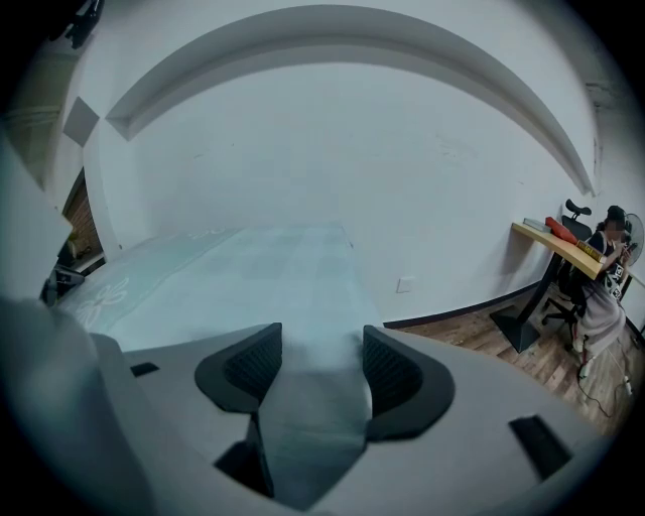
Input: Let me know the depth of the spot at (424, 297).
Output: 78.4cm
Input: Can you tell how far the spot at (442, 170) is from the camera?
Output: 47.6cm
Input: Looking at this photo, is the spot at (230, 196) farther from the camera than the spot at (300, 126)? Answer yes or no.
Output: yes
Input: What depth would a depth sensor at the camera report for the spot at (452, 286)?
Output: 75.5cm
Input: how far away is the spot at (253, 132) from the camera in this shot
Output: 43.0cm
